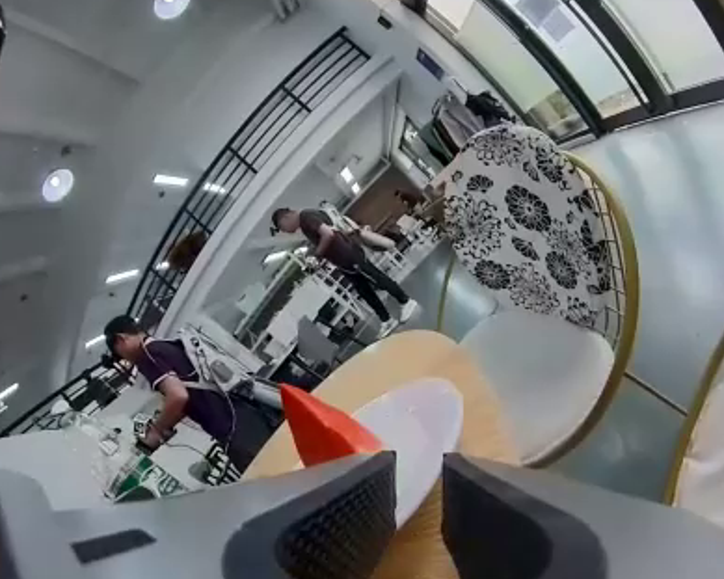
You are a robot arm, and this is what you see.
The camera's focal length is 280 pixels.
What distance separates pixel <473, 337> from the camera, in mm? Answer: 601 mm.
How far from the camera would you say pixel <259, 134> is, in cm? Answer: 405.1 cm.
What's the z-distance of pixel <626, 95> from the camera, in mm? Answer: 1409 mm.
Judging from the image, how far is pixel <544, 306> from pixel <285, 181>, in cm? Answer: 412.6 cm.
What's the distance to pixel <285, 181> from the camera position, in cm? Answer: 399.2 cm.
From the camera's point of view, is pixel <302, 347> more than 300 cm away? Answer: No.
